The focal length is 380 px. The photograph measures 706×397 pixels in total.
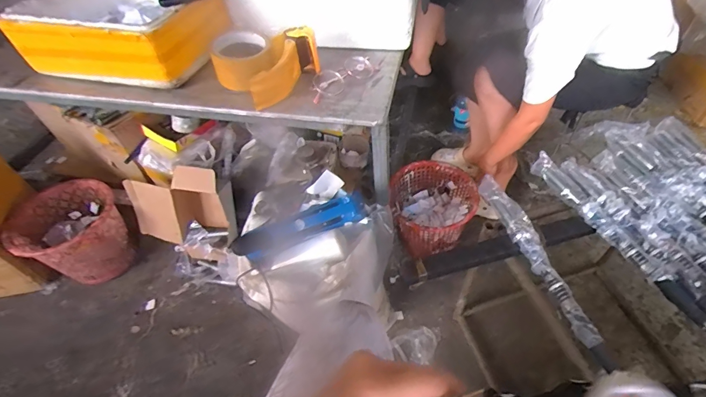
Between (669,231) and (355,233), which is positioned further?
(355,233)

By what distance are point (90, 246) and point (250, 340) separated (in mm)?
558

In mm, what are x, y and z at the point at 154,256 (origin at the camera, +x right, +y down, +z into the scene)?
(-671, 196, 1382)

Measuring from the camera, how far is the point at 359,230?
923mm

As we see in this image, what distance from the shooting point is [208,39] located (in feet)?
1.976

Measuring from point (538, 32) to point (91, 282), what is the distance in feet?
4.914

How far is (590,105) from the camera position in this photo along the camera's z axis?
41.84 inches

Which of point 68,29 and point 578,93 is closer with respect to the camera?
point 68,29

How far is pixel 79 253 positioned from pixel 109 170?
33.1cm

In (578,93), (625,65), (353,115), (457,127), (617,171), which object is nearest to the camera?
(353,115)

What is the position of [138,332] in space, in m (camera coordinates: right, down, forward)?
(-0.638, 0.400, 1.223)

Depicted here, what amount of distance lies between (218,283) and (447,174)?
0.828 meters

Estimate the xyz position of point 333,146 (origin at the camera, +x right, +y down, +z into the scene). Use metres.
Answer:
(-0.059, -0.170, 1.250)

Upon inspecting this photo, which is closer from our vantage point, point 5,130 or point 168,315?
point 168,315

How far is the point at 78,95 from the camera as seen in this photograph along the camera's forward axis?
65.7 centimetres

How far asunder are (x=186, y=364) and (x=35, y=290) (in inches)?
23.55

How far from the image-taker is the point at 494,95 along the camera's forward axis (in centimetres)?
106.0

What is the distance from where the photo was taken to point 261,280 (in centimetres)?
86.0

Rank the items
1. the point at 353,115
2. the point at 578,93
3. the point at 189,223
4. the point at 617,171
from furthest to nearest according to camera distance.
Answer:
1. the point at 189,223
2. the point at 578,93
3. the point at 617,171
4. the point at 353,115

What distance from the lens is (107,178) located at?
4.937 feet

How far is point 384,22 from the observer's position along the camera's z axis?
634 mm

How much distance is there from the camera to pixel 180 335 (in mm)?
1199

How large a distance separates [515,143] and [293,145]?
69.7 centimetres
